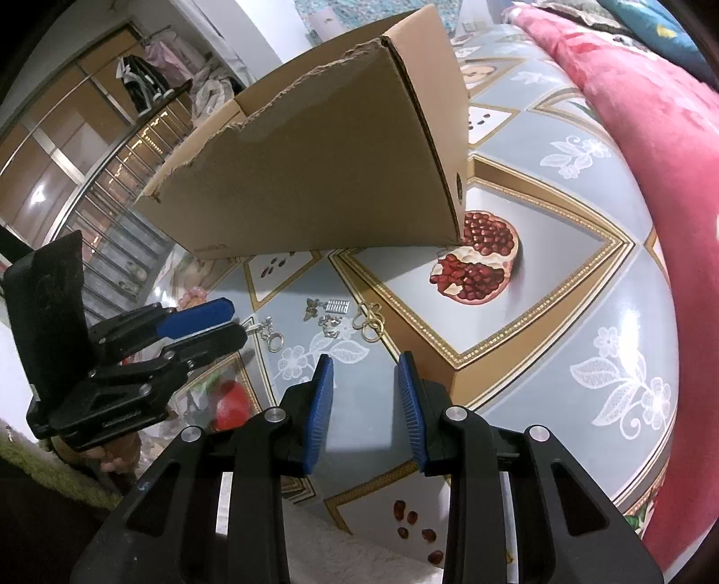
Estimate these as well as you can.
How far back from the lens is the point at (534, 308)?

I'd estimate 11.1 centimetres.

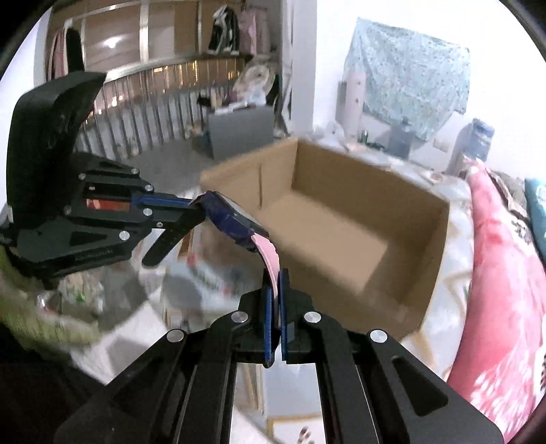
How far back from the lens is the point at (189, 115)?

I'd estimate 231.0 centimetres.

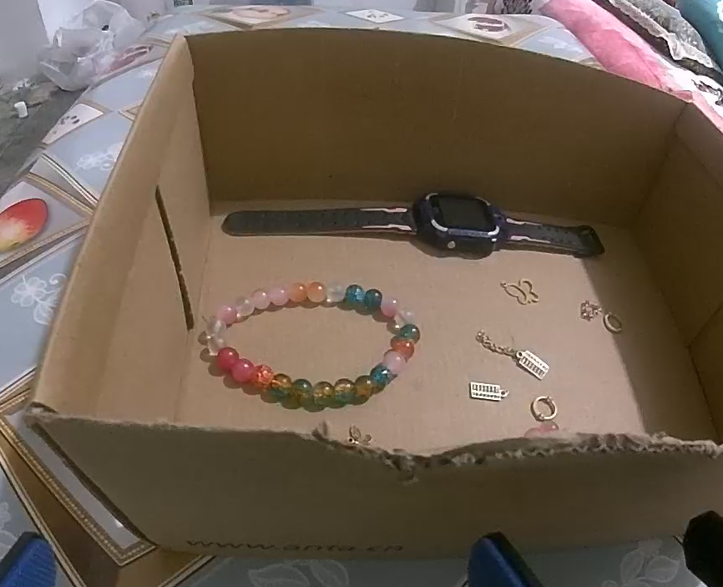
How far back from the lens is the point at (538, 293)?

I'd estimate 28.3 centimetres.

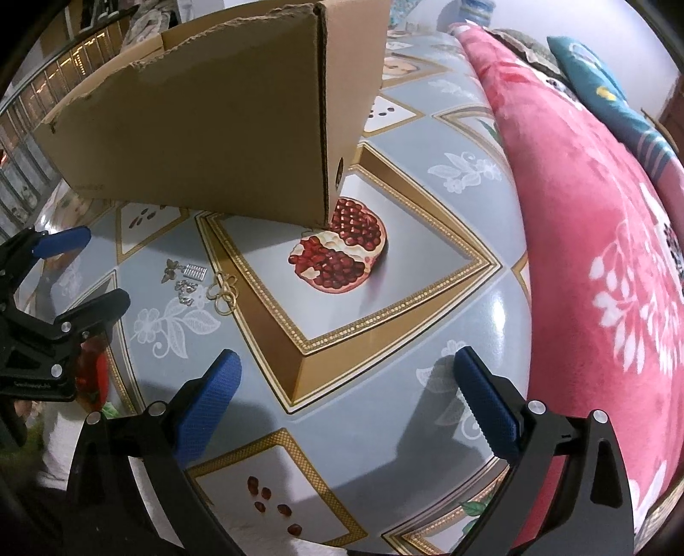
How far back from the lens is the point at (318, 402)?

I'd estimate 10.7 centimetres.

